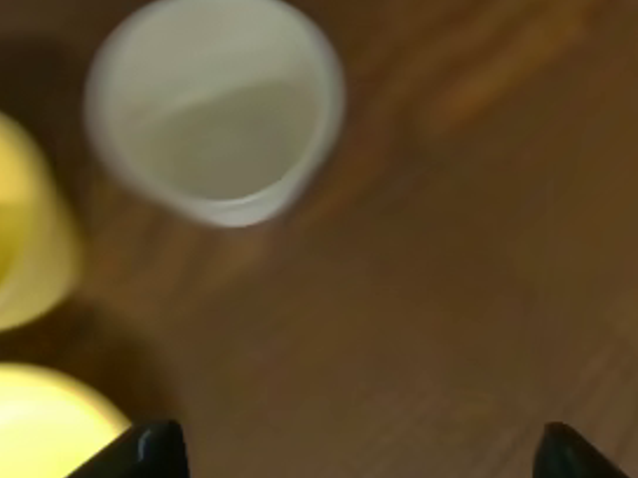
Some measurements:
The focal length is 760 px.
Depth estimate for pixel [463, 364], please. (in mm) 316 mm
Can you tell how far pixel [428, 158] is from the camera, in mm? 333 mm
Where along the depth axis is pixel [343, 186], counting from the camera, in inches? 13.0 in
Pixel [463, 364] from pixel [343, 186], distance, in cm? 9.1 cm
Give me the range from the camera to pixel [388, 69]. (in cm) 34.1 cm
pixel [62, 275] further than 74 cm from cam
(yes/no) no
